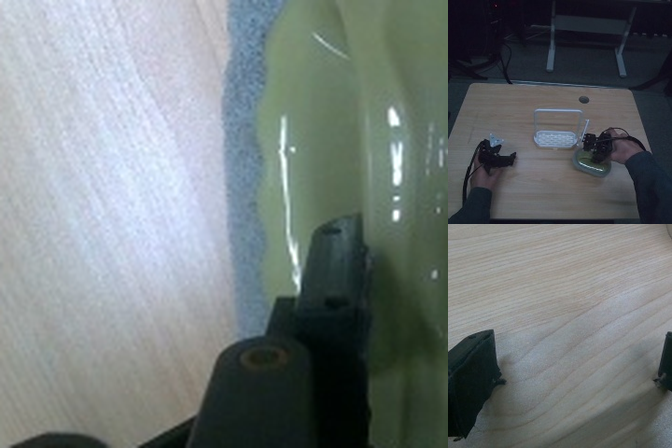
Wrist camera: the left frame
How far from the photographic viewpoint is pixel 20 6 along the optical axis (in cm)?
18.2

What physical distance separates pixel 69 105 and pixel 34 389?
94 millimetres

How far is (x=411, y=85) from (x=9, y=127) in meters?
0.14

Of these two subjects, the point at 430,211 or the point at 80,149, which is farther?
the point at 80,149

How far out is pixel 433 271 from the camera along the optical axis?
0.09 m

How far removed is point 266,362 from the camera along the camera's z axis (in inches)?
2.87

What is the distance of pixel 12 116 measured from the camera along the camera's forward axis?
190 millimetres

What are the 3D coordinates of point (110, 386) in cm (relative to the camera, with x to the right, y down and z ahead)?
(-3.6, 5.4, 20.8)

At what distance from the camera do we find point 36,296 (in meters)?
0.20

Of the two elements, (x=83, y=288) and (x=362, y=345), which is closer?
(x=362, y=345)

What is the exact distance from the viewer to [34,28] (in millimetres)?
183

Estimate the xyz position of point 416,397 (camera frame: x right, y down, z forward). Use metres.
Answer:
(0.031, 0.028, 0.091)

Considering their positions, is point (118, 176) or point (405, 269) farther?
point (118, 176)

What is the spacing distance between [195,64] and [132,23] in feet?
0.07

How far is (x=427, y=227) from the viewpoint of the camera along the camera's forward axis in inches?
3.30

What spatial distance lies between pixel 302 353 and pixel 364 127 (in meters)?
0.03

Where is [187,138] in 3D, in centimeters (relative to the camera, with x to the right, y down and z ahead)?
(-1.0, -2.5, 18.4)

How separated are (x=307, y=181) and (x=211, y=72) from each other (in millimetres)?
88

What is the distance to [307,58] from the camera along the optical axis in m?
0.09

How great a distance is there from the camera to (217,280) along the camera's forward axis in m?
0.19
